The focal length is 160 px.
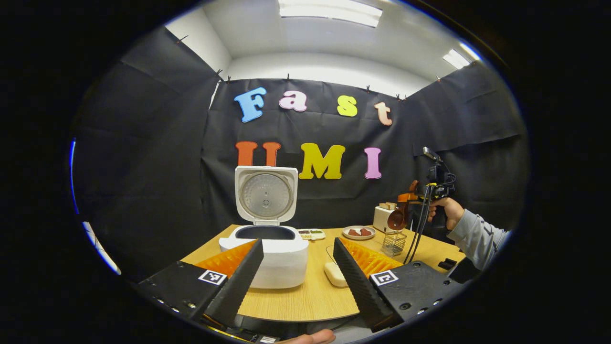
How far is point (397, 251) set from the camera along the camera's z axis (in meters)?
0.50

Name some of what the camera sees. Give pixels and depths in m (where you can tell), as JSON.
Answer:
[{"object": "wooden table", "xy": [305, 296]}, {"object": "rice cooker", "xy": [279, 257], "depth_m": 0.284}, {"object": "plate", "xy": [358, 232], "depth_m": 0.763}, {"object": "small pale block", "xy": [334, 274], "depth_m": 0.341}, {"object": "wire chopstick holder", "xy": [394, 243]}]

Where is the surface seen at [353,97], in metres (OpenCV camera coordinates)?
(0.412, -0.746, 1.113)

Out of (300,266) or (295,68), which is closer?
(300,266)

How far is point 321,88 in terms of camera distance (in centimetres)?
107.4

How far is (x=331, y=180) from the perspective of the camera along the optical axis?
1.06 meters

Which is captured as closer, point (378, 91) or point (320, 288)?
point (320, 288)

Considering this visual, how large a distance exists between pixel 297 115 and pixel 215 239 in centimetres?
102.8

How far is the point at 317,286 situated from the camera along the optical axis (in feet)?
1.06

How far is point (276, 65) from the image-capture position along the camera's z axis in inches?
42.05

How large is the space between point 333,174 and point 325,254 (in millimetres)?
653

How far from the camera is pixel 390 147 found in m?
1.12

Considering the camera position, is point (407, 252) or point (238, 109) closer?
point (407, 252)

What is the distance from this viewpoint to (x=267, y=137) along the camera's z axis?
99.8cm

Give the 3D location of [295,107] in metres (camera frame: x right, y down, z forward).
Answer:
(-0.077, -0.566, 1.037)

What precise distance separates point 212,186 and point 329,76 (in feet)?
4.70

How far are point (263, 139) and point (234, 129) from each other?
0.23 metres

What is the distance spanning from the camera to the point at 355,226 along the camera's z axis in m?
0.87
